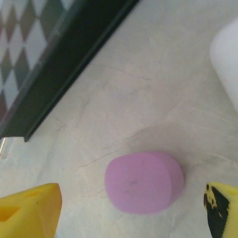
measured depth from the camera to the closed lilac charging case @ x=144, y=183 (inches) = 4.9
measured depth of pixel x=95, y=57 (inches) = 8.1
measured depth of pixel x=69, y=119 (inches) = 9.3
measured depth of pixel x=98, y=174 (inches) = 7.7
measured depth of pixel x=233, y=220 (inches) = 2.6
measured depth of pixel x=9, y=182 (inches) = 14.3
